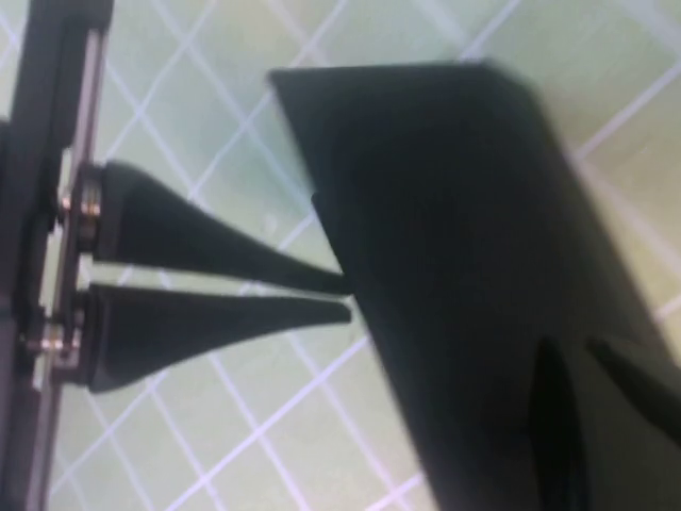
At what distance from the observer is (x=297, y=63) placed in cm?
24.8

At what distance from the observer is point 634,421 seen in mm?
87

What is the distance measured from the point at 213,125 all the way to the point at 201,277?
2.53 inches

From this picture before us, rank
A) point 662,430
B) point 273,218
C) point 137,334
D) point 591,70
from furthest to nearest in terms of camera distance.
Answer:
point 273,218 → point 591,70 → point 137,334 → point 662,430

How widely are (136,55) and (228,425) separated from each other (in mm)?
167

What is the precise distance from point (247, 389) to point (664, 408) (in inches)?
7.49

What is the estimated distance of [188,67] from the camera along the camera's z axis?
0.277 m

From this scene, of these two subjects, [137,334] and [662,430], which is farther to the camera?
[137,334]

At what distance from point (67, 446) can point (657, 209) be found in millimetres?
283

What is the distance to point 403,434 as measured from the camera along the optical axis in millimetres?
224

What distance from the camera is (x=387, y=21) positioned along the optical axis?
9.05 inches

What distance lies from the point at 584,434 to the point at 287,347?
0.173 m

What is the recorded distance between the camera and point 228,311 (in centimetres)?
17.1

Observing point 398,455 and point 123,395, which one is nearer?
point 398,455

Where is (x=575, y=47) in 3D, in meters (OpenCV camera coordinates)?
(0.073, -0.069, 0.201)

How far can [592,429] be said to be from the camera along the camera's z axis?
0.278 ft

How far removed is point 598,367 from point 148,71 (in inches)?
9.65

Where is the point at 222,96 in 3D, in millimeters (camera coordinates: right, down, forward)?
(-48, -71, 267)

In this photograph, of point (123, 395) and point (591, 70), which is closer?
point (591, 70)

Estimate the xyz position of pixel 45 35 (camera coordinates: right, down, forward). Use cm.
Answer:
(-4.5, -3.6, 10.1)

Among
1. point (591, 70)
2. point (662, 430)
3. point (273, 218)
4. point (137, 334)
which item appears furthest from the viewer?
point (273, 218)

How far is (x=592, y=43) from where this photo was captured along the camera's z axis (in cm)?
19.9

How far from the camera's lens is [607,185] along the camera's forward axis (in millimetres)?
197
